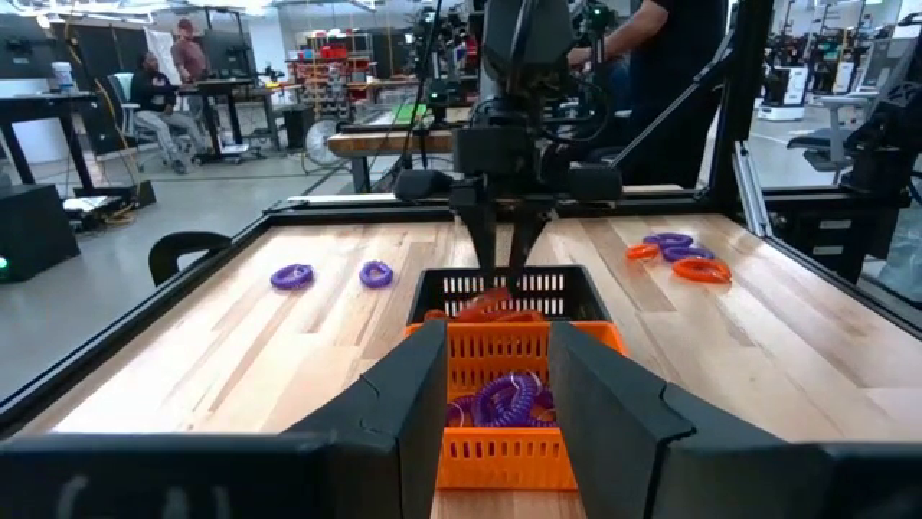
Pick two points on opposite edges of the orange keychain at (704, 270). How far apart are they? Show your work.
Physical size ~ 6.4 cm
Opposite edges: (673, 270), (729, 270)
Apparent size = 729 - 673 = 56 px
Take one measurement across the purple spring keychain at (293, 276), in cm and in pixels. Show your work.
Physical size ~ 5.0 cm
Opposite edges: (271, 276), (311, 276)
Apparent size = 311 - 271 = 40 px
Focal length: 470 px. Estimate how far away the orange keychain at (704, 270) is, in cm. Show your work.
Depth = focal length * physical size / apparent size = 470 * 6.4 / 56 = 53.7 cm
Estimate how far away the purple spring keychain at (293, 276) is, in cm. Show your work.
Depth = focal length * physical size / apparent size = 470 * 5.0 / 40 = 58.8 cm
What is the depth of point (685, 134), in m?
0.905
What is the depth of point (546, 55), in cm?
32.6
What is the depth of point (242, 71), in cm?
432.6
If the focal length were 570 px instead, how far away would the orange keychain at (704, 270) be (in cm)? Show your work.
Depth = focal length * physical size / apparent size = 570 * 6.4 / 56 = 65.1 cm
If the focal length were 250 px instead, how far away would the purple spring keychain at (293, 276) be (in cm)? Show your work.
Depth = focal length * physical size / apparent size = 250 * 5.0 / 40 = 31.2 cm
